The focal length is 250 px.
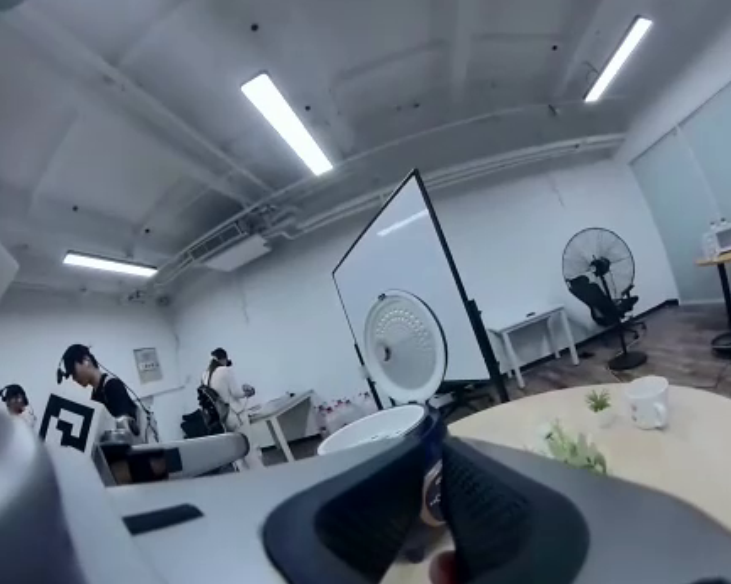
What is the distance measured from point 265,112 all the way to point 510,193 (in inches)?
121.98

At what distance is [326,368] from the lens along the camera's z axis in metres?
3.556

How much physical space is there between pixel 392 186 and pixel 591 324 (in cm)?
322.4

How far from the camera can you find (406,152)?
3.525 m

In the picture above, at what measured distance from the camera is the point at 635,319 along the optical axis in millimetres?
2306

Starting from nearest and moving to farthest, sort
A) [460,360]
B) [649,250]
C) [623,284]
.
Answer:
1. [460,360]
2. [623,284]
3. [649,250]

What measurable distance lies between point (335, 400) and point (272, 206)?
2.575 metres

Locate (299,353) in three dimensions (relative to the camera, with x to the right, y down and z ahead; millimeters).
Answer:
(-973, 873, 3711)

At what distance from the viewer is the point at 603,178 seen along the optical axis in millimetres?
2653

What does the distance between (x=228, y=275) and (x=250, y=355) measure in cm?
135.3

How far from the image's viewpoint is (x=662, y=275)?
216.5 cm

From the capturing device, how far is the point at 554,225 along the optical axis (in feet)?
9.394

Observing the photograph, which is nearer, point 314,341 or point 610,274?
point 610,274

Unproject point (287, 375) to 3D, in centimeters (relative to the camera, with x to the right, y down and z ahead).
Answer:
(-118.3, 120.6, 373.2)

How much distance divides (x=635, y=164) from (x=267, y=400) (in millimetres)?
6727

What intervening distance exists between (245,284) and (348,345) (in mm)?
1999

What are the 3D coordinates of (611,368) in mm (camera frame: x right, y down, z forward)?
(2322, 721, 1639)

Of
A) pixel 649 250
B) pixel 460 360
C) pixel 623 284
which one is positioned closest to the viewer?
pixel 460 360

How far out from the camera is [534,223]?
2.959 meters

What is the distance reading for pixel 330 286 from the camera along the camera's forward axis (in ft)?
12.115

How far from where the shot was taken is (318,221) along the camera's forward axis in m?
3.308

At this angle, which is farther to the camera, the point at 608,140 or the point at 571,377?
the point at 608,140

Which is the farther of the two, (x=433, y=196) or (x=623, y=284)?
(x=433, y=196)
